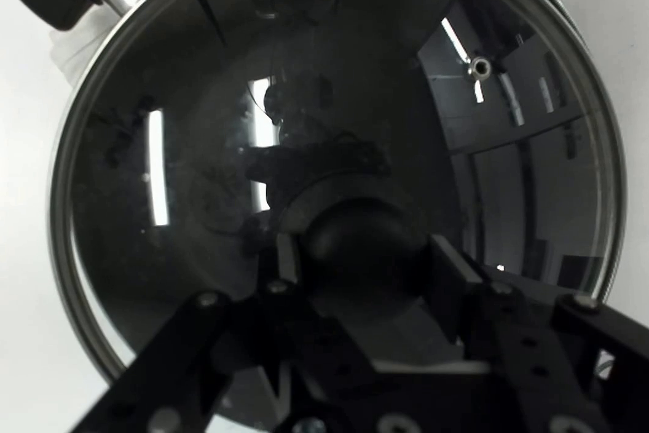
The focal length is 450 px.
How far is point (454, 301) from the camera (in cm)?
13.9
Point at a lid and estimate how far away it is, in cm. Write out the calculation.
Position in the image: (264, 92)
Edges: (51, 197), (609, 107)
Size in the image = sqrt((609 - 51)^2 + (197 - 107)^2) = 565 px
Actual size: about 24.2 cm
Depth = focal length * actual size / size in the image = 450 * 24.2 / 565 = 19.3 cm
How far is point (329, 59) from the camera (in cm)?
19.1
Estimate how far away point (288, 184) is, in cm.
19.7
